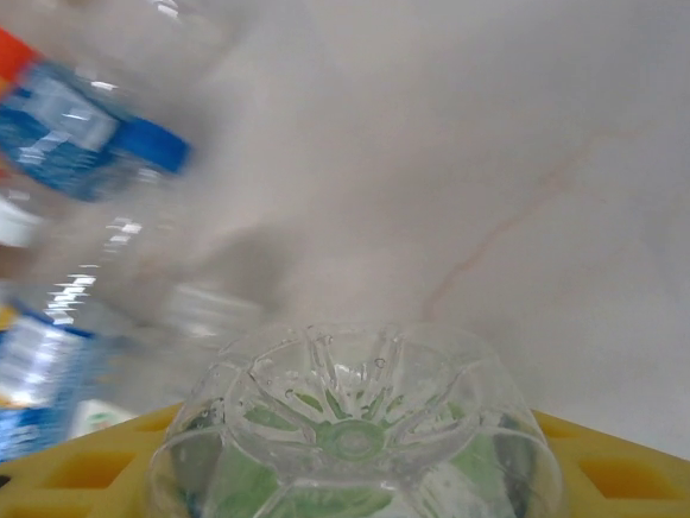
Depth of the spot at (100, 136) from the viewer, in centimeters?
About 20.8 cm from the camera.

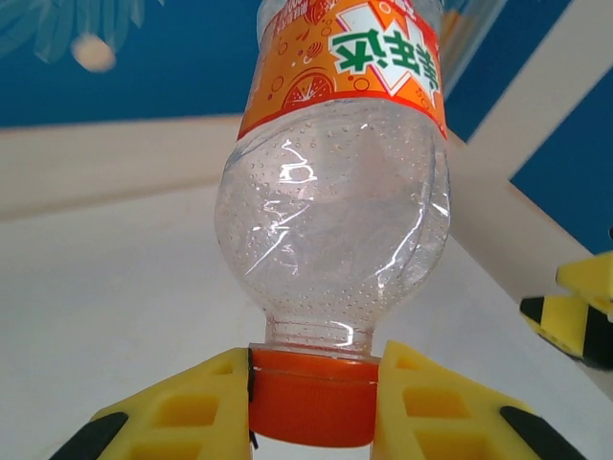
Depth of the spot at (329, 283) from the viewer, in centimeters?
About 8.0 cm from the camera.

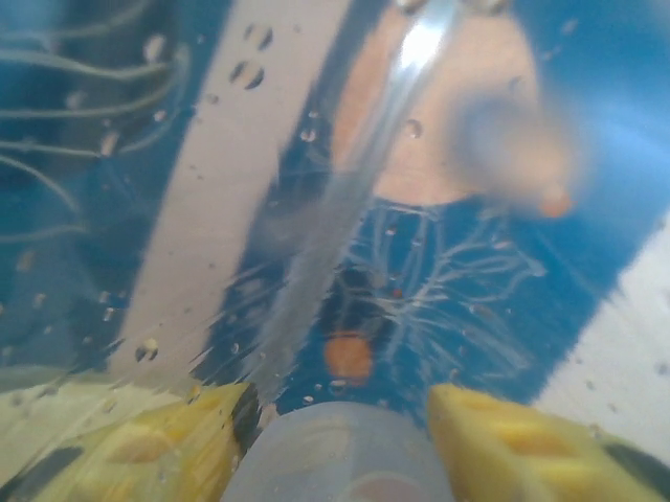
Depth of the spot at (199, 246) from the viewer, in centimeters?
About 32.2 cm from the camera.

